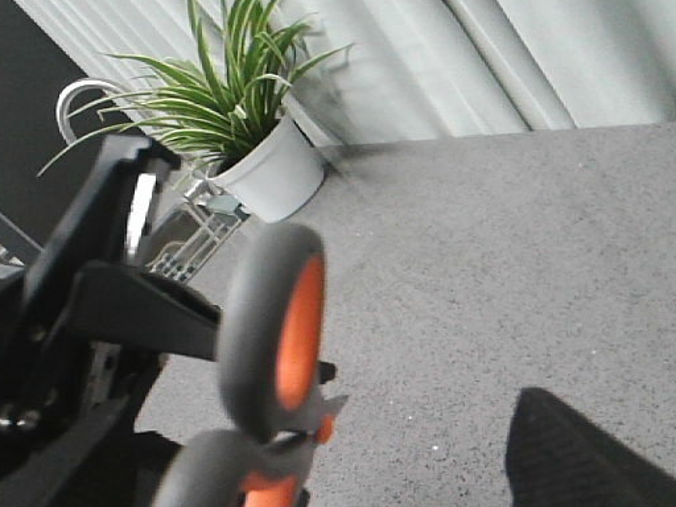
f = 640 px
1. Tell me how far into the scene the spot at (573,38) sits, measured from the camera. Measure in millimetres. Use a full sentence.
The camera is separated from the spot at (573,38) by 619 millimetres.
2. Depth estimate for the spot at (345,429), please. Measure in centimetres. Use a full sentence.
The estimated depth of the spot at (345,429) from the camera is 59.3 centimetres.
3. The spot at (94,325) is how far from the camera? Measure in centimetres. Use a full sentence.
The distance from the camera to the spot at (94,325) is 18.2 centimetres.
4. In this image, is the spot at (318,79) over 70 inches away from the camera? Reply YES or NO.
NO
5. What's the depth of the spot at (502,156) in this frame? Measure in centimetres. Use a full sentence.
The distance between the lens and the spot at (502,156) is 78.1 centimetres.
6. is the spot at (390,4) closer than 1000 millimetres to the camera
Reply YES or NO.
YES
